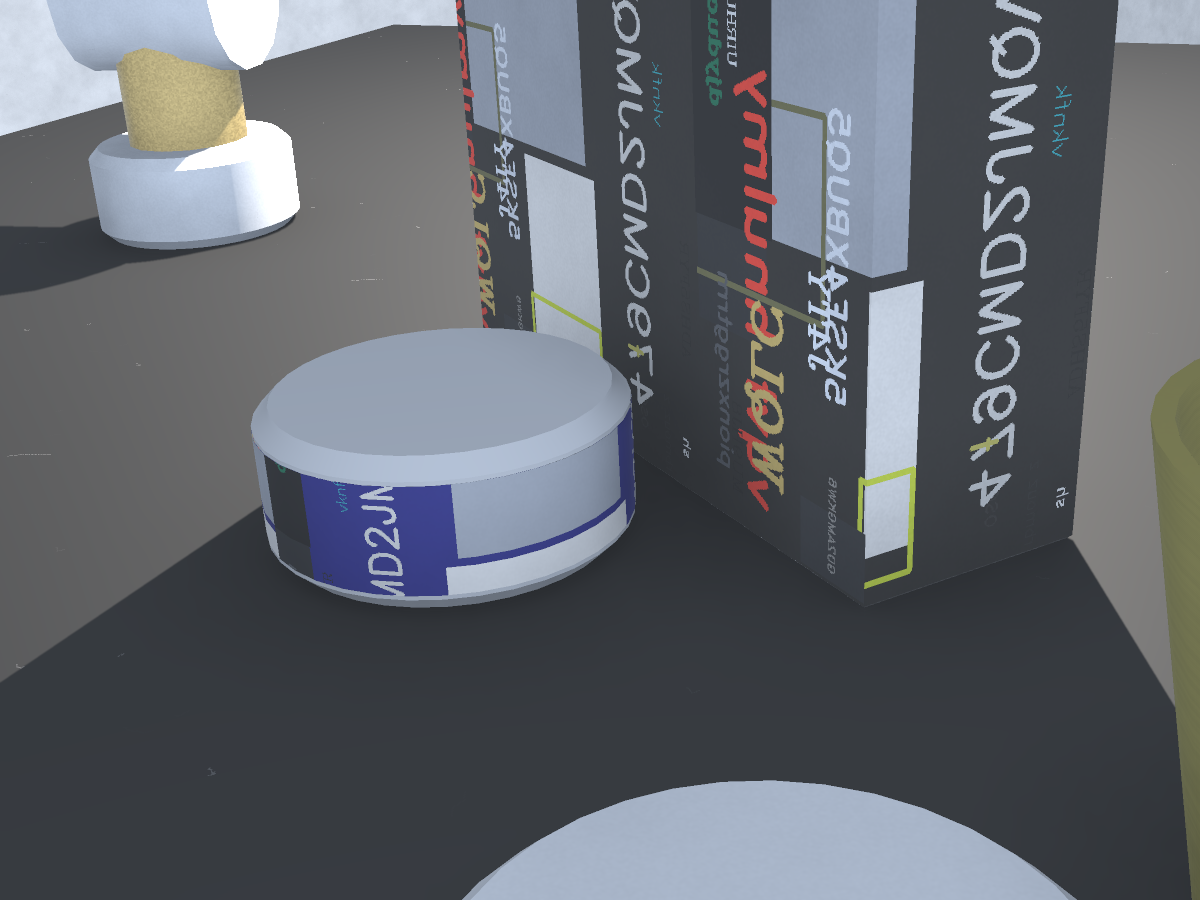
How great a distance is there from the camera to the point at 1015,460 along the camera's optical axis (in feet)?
1.04

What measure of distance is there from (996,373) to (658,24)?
104 mm

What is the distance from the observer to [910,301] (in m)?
0.29

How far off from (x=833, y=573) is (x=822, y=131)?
9.2cm

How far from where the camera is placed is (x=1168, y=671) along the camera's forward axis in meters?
0.28

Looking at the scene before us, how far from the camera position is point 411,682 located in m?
0.29

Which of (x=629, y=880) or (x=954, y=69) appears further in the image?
(x=954, y=69)

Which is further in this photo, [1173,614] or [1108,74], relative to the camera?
[1108,74]

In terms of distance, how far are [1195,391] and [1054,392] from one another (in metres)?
0.11

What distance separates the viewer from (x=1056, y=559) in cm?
32.5

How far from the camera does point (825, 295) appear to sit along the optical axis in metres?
0.29

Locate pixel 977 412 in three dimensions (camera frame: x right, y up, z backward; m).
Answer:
(0.076, 0.008, -0.306)

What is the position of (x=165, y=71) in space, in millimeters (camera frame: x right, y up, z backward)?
(-163, 142, -569)

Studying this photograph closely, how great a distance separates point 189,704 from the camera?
0.951 feet

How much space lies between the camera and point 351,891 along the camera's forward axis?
0.24 metres

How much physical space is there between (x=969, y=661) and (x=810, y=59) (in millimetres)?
118

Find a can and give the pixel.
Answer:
[446, 465]
